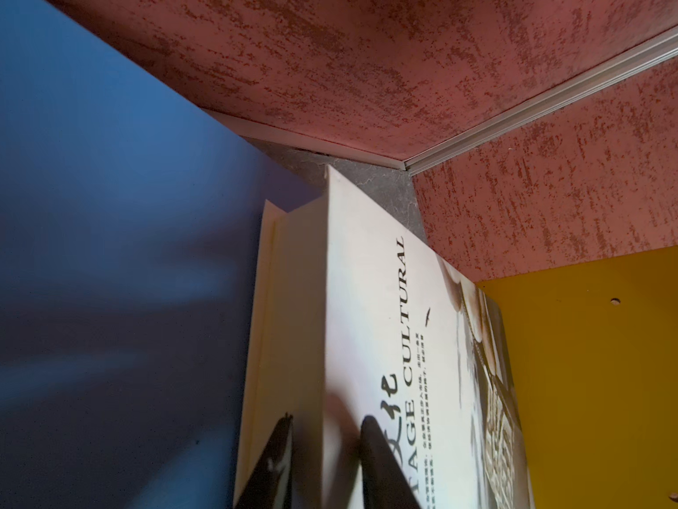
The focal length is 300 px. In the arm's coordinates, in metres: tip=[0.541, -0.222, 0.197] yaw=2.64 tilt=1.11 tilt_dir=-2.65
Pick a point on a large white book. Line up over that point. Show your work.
Large white book: at (380, 334)
Going straight down, the gripper lands at: (325, 436)
Error right in the picture ~ 0.022 m
Error up in the picture ~ 0.031 m
Picture right, in the arm's axes = (cos(yaw), sin(yaw)) = (cos(2.64), sin(2.64)) = (-0.877, 0.481)
Picture up, in the arm's axes = (-sin(yaw), cos(yaw)) = (-0.481, -0.877)
Move = error right * picture right + error up * picture up = 0.022 * (-0.877, 0.481) + 0.031 * (-0.481, -0.877) = (-0.034, -0.017) m
Target = tip + move = (0.541, -0.222) + (-0.034, -0.017) = (0.507, -0.239) m
Length of the move = sqrt((-0.034)**2 + (-0.017)**2) = 0.038 m
Lined up before the move (within 0.02 m)? 0.038 >= 0.02, so no
